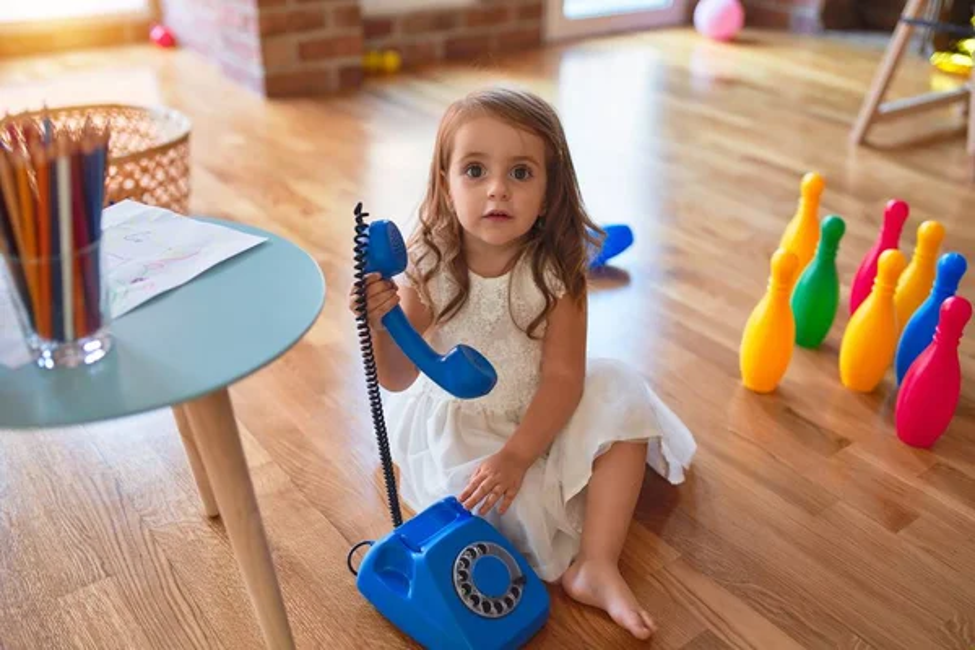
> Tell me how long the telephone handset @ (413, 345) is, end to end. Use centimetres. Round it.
approximately 23 centimetres
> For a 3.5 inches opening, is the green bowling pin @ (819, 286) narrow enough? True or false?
true
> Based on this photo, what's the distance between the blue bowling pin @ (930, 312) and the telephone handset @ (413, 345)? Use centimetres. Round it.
approximately 86 centimetres
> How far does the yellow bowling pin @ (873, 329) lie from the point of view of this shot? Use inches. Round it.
approximately 83 inches
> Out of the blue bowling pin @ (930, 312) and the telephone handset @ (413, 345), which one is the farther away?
the blue bowling pin
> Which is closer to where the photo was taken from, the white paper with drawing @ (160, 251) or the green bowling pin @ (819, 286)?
the white paper with drawing
